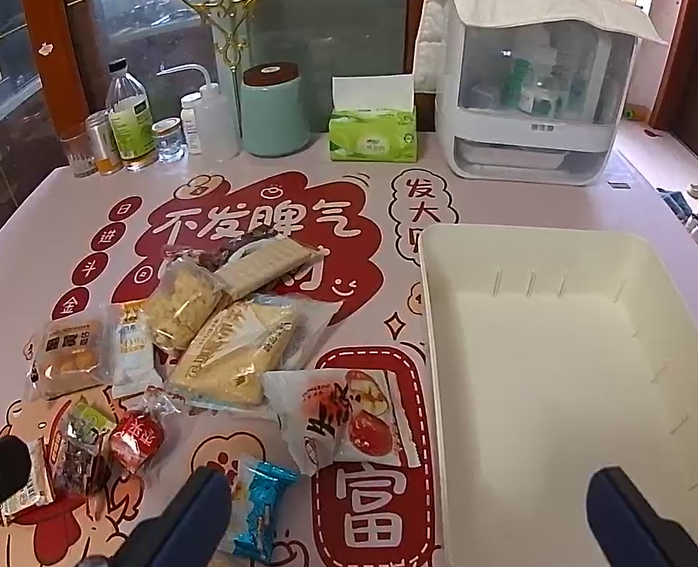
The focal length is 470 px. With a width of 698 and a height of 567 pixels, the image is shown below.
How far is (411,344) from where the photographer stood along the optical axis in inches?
16.92

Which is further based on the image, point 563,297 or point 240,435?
point 563,297

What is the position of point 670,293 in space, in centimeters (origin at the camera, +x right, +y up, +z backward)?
(29.7, -0.1, -35.4)

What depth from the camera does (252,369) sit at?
1.238 ft

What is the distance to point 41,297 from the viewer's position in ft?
1.71

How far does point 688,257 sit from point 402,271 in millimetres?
408

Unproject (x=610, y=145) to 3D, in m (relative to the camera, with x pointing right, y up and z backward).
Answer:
(0.367, 0.211, -0.568)

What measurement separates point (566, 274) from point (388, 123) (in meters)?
0.35

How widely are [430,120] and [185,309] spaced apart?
0.52m

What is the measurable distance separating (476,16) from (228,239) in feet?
1.32

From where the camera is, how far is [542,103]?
547mm

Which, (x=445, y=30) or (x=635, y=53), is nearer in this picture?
(x=635, y=53)

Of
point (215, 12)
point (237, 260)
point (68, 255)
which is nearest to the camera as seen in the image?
point (237, 260)

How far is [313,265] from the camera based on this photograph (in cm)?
52.1

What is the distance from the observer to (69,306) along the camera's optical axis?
503 millimetres

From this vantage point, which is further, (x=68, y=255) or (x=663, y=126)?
(x=663, y=126)

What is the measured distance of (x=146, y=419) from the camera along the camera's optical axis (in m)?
0.35

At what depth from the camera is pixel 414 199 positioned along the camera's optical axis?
609mm

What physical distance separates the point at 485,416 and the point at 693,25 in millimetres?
3279

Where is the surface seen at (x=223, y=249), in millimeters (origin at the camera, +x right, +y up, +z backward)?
(-150, 42, -538)

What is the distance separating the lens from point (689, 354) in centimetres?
31.8

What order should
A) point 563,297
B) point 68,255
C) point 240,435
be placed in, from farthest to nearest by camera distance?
point 68,255 > point 563,297 > point 240,435

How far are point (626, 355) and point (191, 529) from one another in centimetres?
44.3
